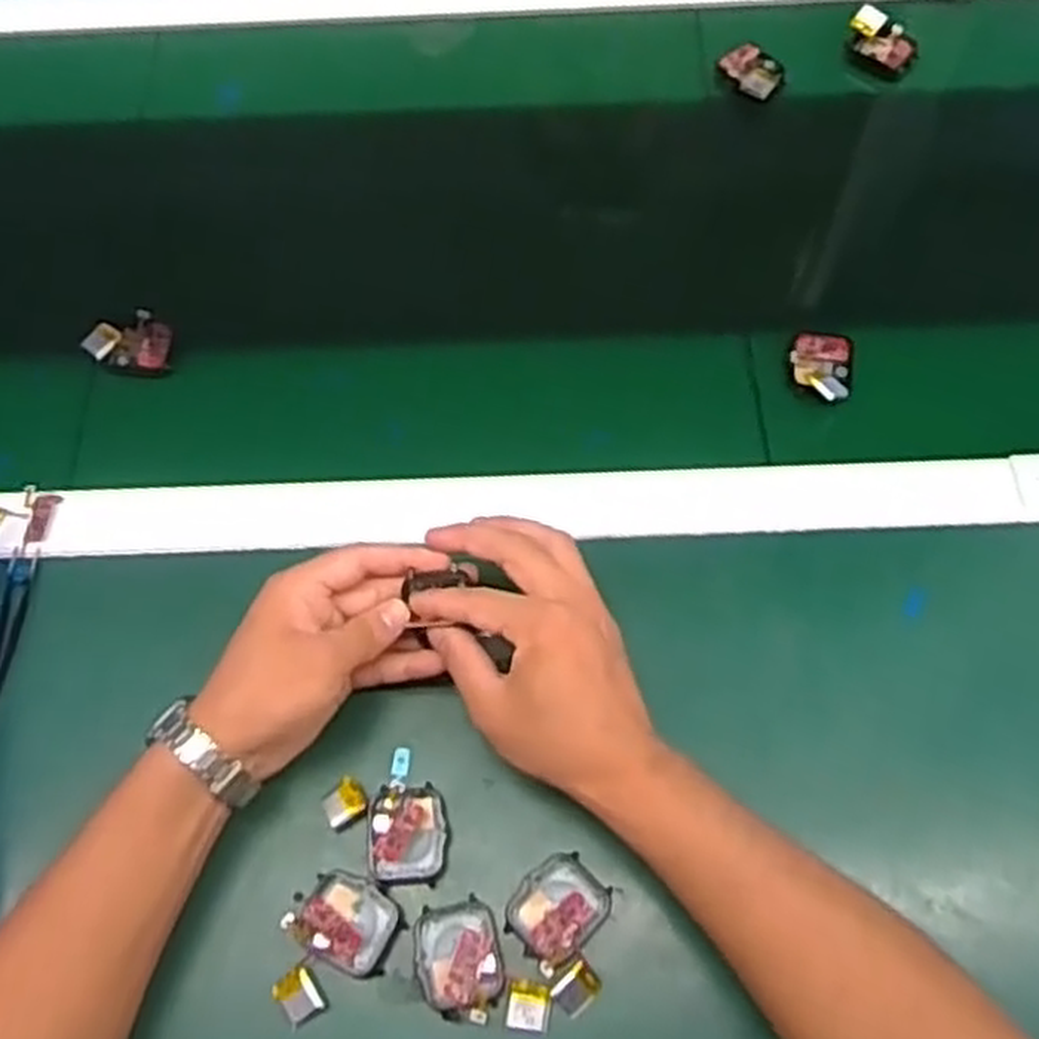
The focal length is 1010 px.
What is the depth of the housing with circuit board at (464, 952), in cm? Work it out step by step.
Opposite edges: (469, 897), (468, 1018)
True size ~ 5.7 cm
Size in pixels = sqrt((469 - 468)**2 + (1018 - 897)**2) = 121 px
Distance from the camera = focal length * true size / size in pixels = 1010 * 5.7 / 121 = 47.6 cm
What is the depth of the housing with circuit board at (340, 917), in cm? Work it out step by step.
Opposite edges: (295, 895), (390, 944)
True size ~ 5.1 cm
Size in pixels = sqrt((390 - 295)**2 + (944 - 895)**2) = 107 px
Distance from the camera = focal length * true size / size in pixels = 1010 * 5.1 / 107 = 48.1 cm
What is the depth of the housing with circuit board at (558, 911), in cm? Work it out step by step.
Opposite edges: (525, 952), (599, 881)
True size ~ 4.9 cm
Size in pixels = sqrt((599 - 525)**2 + (952 - 881)**2) = 103 px
Distance from the camera = focal length * true size / size in pixels = 1010 * 4.9 / 103 = 48.0 cm
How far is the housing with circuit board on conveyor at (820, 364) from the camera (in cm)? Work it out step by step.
Opposite edges: (827, 333), (827, 404)
True size ~ 4.2 cm
Size in pixels = 404 - 333 = 71 px
Distance from the camera = focal length * true size / size in pixels = 1010 * 4.2 / 71 = 59.7 cm
